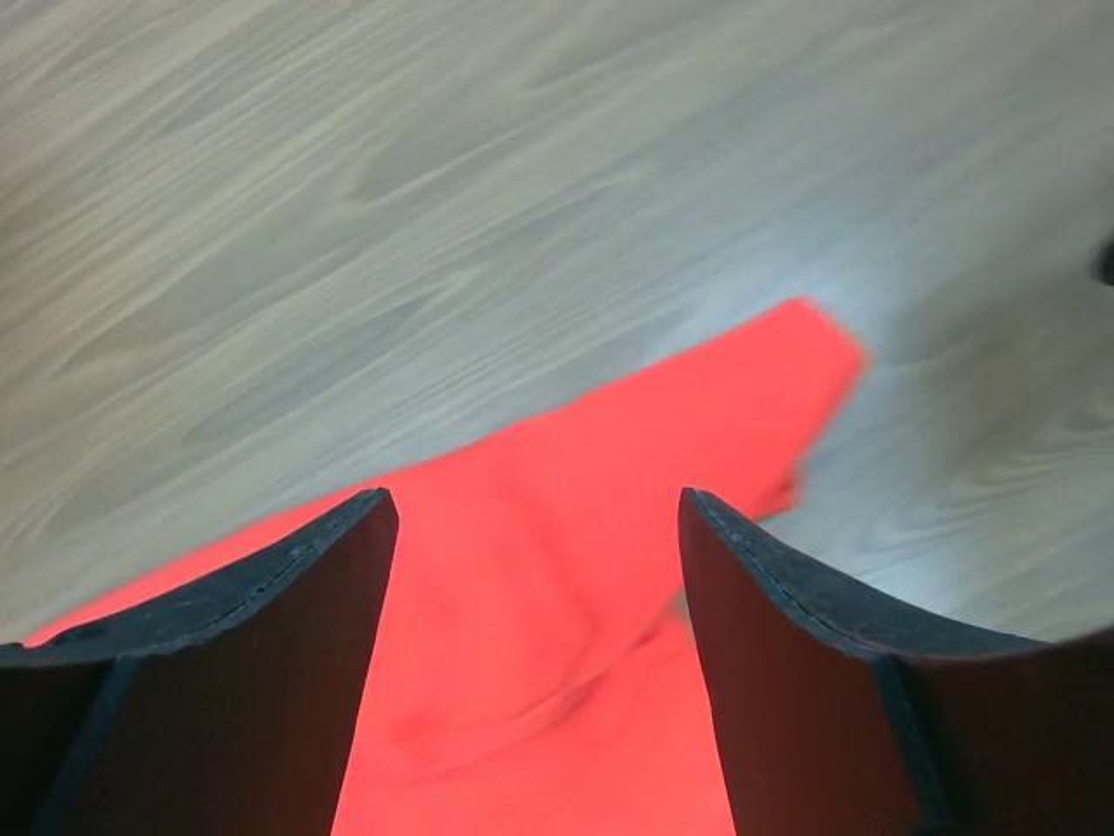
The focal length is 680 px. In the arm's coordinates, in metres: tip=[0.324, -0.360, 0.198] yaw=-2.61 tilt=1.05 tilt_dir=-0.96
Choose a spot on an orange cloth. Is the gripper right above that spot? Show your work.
Orange cloth: pixel (575, 593)
Going straight down, the gripper lands at: (598, 519)
Gap right in the image ≈ -0.012 m
Gap up in the image ≈ -0.034 m
Image right, in the arm's axes = (cos(yaw), sin(yaw)) = (cos(-2.61), sin(-2.61)) = (-0.862, -0.507)
Image up, in the arm's axes = (-sin(yaw), cos(yaw)) = (0.507, -0.862)
Move = gap right × image right + gap up × image up = -0.012 × (-0.862, -0.507) + (-0.034) × (0.507, -0.862) = (-0.007, 0.035) m
Goal = tip + move = (0.324, -0.360) + (-0.007, 0.035) = (0.317, -0.325) m
Distance to move = √((-0.007)² + 0.035²) = 0.036 m
Lined up (within 0.02 m)? 0.036 ≥ 0.02, so no
